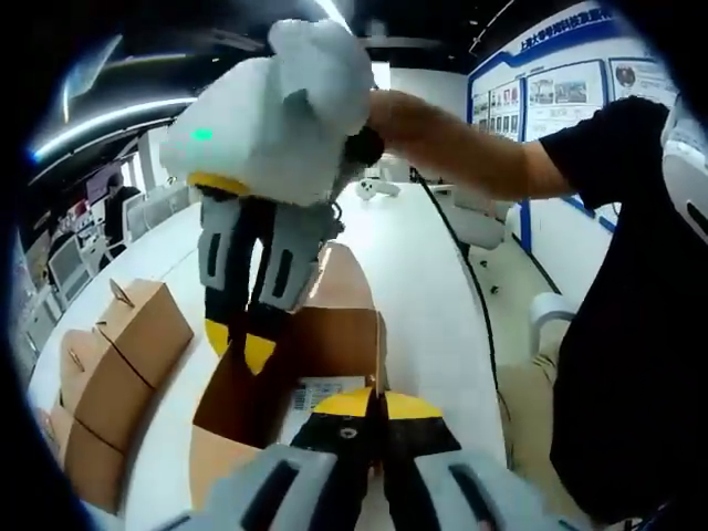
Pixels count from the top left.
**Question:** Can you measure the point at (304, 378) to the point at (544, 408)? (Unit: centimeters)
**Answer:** The direct distance between the point at (304, 378) and the point at (544, 408) works out to 32.5 centimeters.

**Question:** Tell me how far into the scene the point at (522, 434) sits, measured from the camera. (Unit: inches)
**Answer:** Measured from the camera, the point at (522, 434) is 8.8 inches away.

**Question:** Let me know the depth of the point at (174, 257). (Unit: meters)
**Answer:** The z-distance from the camera to the point at (174, 257) is 0.422 meters.

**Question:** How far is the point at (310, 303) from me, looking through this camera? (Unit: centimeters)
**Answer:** The z-distance from the camera to the point at (310, 303) is 15.5 centimeters.

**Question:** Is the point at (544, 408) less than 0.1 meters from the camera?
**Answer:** no

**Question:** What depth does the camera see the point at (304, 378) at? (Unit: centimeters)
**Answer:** In this image, the depth of the point at (304, 378) is roughly 18.4 centimeters.

